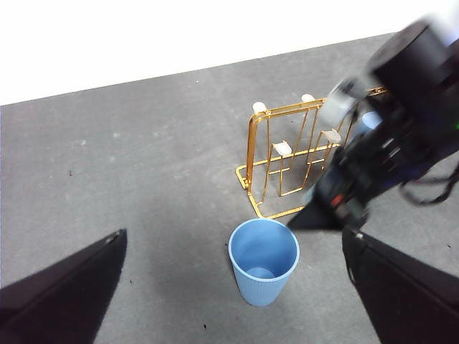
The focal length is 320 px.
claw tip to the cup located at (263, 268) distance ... 36.2 cm
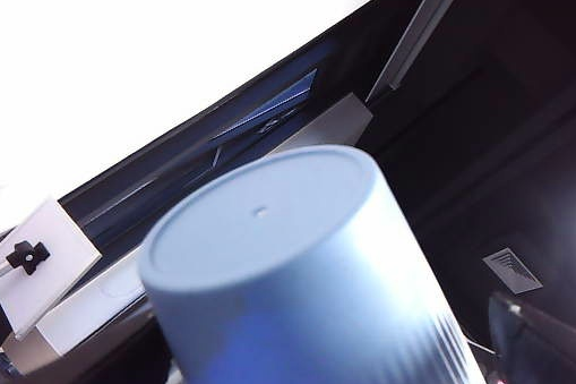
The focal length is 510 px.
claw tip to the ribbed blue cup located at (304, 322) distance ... 4.1 cm
